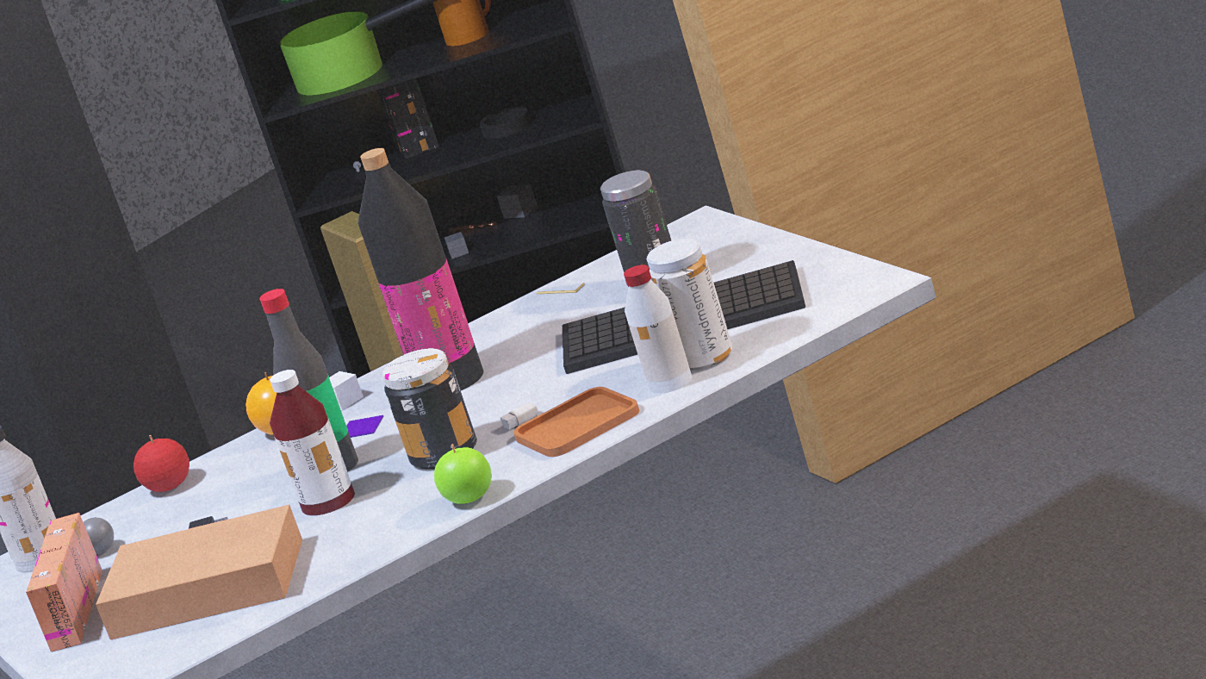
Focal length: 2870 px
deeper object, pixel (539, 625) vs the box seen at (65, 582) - pixel (539, 625)
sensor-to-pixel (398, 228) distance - 3.44 m
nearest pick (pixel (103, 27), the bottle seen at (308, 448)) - the bottle seen at (308, 448)
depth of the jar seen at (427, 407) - 3.30 m
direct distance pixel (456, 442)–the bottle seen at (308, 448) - 0.17 m
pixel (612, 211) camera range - 3.58 m
